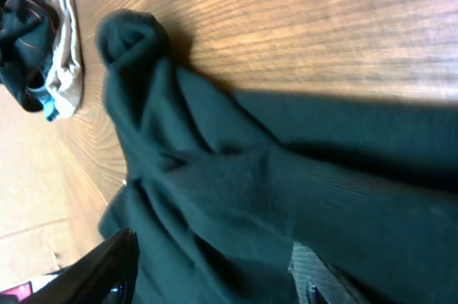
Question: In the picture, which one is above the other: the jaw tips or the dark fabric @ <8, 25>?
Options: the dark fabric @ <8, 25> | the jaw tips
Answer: the dark fabric @ <8, 25>

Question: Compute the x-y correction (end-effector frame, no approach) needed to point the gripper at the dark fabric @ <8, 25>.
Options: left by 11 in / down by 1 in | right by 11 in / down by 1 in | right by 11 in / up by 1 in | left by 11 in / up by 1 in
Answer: left by 11 in / up by 1 in

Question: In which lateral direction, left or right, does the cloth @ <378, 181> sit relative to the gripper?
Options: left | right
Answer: right

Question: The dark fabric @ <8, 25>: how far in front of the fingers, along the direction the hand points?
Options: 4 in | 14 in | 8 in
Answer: 14 in

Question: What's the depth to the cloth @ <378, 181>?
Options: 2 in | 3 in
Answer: 3 in

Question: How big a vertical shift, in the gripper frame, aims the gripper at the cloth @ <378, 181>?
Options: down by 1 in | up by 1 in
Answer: up by 1 in

